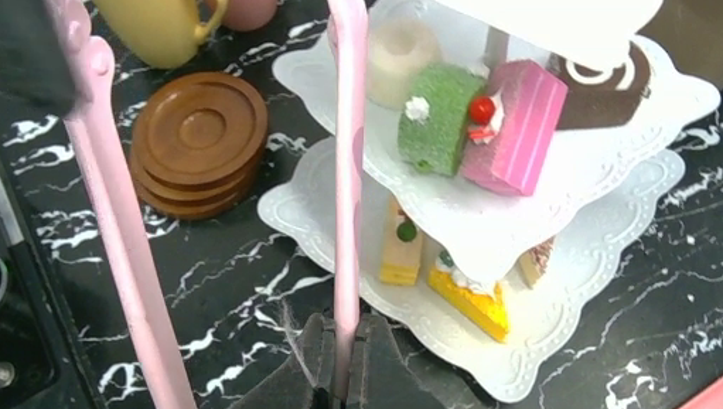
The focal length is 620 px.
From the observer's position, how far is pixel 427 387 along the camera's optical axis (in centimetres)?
42.9

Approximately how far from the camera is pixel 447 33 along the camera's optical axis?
382 mm

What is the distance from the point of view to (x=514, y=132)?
318 mm

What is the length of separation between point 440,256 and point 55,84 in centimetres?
35.8

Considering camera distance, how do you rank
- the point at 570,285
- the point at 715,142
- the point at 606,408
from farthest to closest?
the point at 715,142
the point at 570,285
the point at 606,408

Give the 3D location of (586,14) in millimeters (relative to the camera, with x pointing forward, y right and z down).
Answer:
(228, 83, -69)

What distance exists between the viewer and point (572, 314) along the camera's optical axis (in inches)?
16.77

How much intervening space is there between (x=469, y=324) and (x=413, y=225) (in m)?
0.084

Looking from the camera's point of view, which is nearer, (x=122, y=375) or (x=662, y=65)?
(x=662, y=65)

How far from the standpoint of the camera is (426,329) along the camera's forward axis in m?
0.432

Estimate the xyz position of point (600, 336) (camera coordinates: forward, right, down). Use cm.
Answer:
(43.7, 17.6, 9.7)

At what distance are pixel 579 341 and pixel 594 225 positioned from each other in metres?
0.092

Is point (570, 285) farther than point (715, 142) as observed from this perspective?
No

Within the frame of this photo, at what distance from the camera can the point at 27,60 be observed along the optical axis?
88mm

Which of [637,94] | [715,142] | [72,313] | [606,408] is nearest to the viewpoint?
[637,94]

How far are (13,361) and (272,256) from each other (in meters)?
0.205

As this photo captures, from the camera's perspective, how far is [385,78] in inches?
14.52

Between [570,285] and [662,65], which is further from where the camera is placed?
[570,285]

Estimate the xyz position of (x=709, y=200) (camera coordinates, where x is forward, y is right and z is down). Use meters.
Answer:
(0.483, 0.280, -0.003)

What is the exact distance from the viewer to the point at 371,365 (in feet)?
0.342

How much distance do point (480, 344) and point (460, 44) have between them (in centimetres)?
20.5

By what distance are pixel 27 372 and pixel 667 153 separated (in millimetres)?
514

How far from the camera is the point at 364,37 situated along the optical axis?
136 mm
